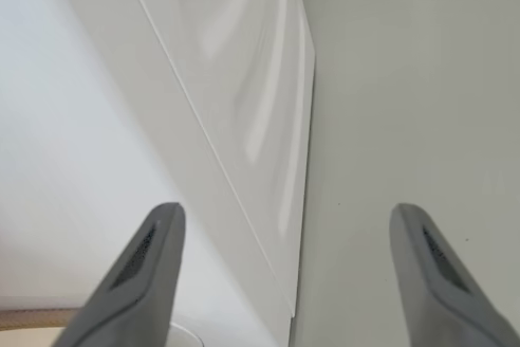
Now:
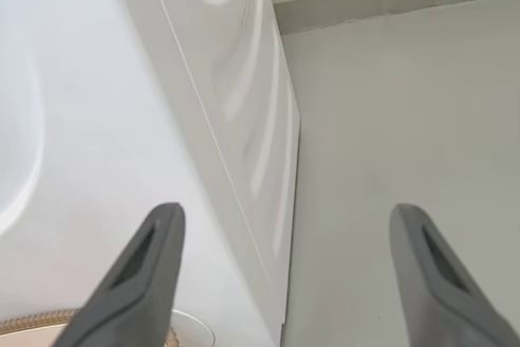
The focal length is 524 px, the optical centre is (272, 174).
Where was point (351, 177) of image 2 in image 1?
[376, 128]
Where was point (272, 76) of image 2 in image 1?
[276, 0]
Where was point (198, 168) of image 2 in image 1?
[146, 130]
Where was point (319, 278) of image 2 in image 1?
[337, 257]
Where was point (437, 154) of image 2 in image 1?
[484, 99]
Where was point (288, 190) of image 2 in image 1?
[297, 147]
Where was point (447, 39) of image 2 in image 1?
out of view
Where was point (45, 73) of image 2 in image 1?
out of view
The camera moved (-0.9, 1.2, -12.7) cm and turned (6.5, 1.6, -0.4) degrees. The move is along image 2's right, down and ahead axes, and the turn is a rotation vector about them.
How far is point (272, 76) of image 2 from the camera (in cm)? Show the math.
Same point in image 1: (276, 0)
Lens distortion: small
Corrected for the turn = (276, 0) rotated by (-6.5, -1.6, 0.4) degrees = (262, 64)
Parallax in y = 64 - 76 = -12 px
Pixels from centre = 64 - 174 = -110 px
Depth = (focal length × move down - pixels from centre × move ahead) / parallax = (524 × 1.2 - (-110) × (-12.7)) / (-12) = (628.8 - 1397) / (-12) = -768.2 / (-12) = 64.0 cm
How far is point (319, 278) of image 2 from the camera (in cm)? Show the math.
Same point in image 1: (337, 257)
Lens distortion: small
Corrected for the turn = (337, 257) rotated by (-6.5, -1.6, 0.4) degrees = (323, 319)
Parallax in y = 319 - 278 = 41 px
Pixels from centre = 319 - 174 = 145 px
Depth = (focal length × move down - pixels from centre × move ahead) / parallax = (524 × 1.2 - 145 × (-12.7)) / 41 = (628.8 - (-1841.5)) / 41 = 2470.3 / 41 = 60.3 cm
